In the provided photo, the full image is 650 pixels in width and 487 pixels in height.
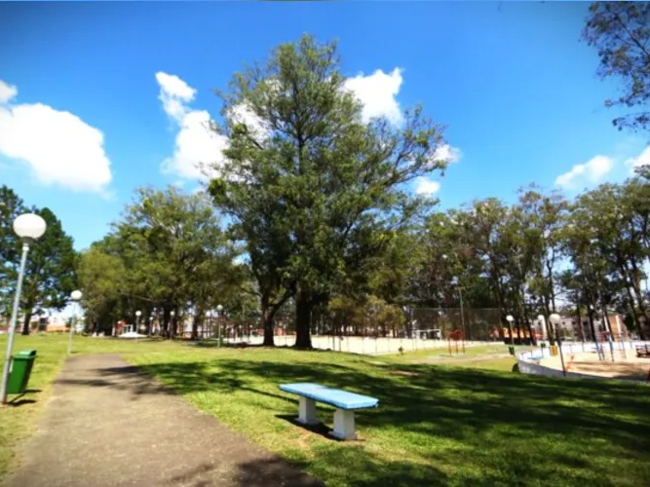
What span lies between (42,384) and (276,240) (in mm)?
11911

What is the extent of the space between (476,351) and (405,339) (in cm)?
615

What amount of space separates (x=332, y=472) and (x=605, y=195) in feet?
82.4

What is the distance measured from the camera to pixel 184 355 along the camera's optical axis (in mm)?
12956

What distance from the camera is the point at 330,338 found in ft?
89.7

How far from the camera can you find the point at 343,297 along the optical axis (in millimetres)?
21148

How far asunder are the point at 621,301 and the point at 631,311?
7.26 meters

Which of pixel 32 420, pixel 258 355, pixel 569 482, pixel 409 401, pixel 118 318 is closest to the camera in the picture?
pixel 569 482

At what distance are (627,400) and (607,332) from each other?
832 inches

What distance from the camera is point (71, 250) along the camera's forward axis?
3215 cm

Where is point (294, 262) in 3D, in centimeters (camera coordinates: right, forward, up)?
(-130, 1713, -80)

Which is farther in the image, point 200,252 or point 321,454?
point 200,252

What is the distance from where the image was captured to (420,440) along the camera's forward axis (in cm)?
427

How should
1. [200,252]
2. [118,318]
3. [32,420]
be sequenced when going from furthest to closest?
[118,318] > [200,252] > [32,420]

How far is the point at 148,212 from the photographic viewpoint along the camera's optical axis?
95.8 feet

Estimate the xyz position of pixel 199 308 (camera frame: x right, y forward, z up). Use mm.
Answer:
(-10546, 33589, -5404)

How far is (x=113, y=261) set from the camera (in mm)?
36358

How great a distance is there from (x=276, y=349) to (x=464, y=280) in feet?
89.8

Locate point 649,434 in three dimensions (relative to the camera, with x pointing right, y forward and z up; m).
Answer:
(3.65, 4.62, -2.16)

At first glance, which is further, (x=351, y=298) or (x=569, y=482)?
(x=351, y=298)

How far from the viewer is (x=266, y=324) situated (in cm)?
2176

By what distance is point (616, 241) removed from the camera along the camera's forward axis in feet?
79.2

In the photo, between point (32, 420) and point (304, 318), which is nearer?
point (32, 420)
